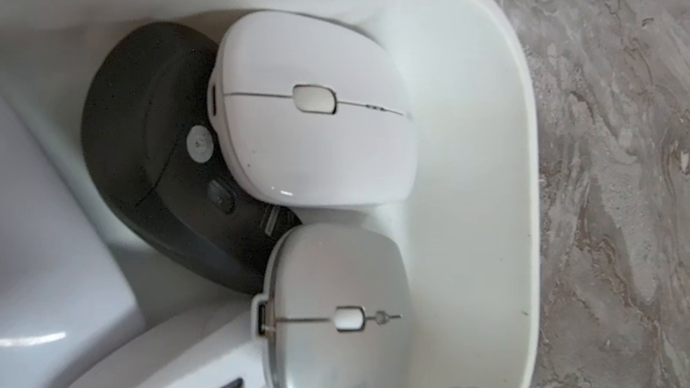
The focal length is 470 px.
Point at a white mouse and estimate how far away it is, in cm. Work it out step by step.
Pixel: (307, 97)
Opposite edges: (312, 17), (312, 206)
Size in pixels = 206 − 17 = 189 px
Actual size ≈ 5.4 cm
Distance from the camera = focal length × actual size ÷ size in pixels = 470 × 5.4 ÷ 189 = 13.4 cm
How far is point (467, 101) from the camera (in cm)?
17.7
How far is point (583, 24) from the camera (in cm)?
31.9
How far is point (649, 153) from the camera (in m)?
0.39
